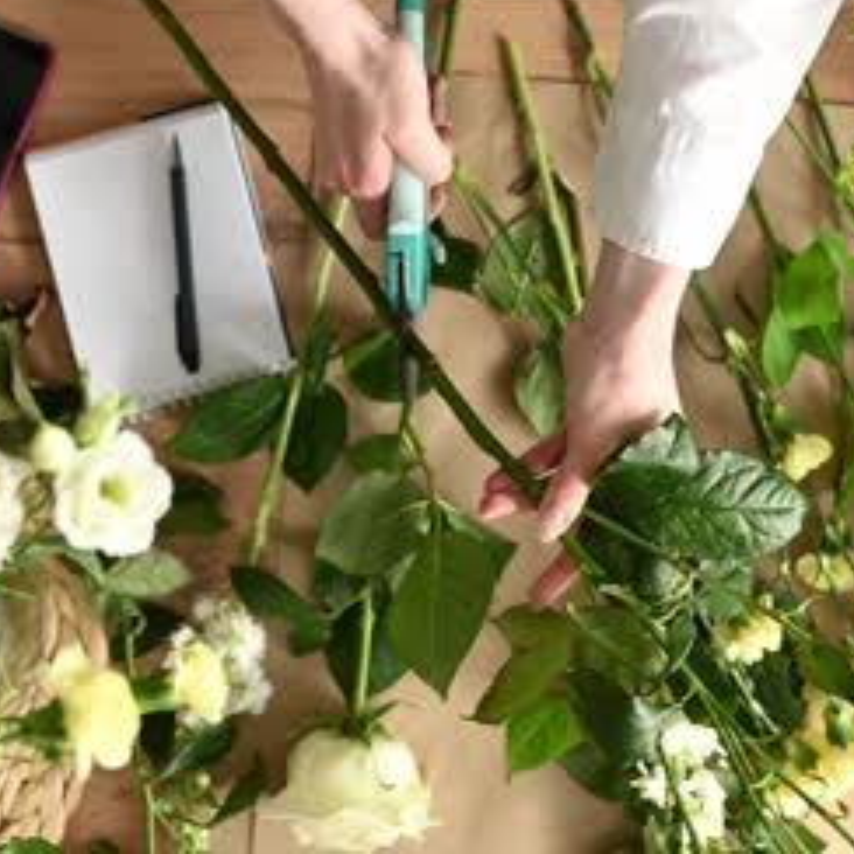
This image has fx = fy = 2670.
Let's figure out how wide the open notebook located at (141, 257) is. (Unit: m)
Approx. 0.12 m
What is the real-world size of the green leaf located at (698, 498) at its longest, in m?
Approx. 0.11 m
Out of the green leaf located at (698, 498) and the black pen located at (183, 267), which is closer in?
The green leaf
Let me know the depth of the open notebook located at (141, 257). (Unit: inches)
Approx. 62 in
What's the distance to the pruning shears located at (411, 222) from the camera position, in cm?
Approx. 152 cm
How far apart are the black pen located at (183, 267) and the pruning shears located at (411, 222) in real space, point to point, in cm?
Approx. 15 cm
